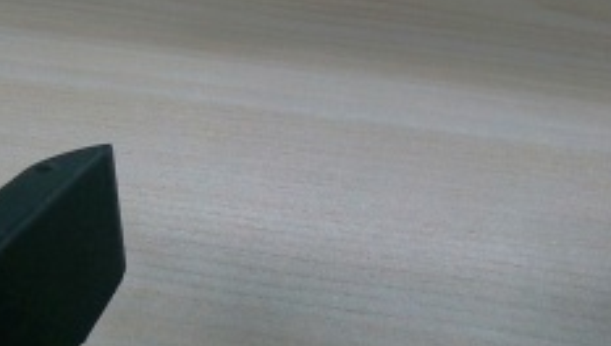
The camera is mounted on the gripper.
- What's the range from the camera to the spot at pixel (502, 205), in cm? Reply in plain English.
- In camera coordinates, the spot at pixel (502, 205) has a depth of 19.0 centimetres.
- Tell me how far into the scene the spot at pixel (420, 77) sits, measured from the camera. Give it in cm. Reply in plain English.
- The distance between the lens and the spot at pixel (420, 77) is 22.8 centimetres.
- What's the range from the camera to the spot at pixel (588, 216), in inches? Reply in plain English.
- From where the picture was taken, the spot at pixel (588, 216) is about 7.3 inches away.
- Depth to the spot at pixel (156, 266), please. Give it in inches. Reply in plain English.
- Along the camera's viewing axis, the spot at pixel (156, 266) is 7.4 inches out.
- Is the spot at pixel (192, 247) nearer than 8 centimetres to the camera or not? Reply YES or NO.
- NO
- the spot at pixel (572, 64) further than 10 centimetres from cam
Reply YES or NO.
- YES
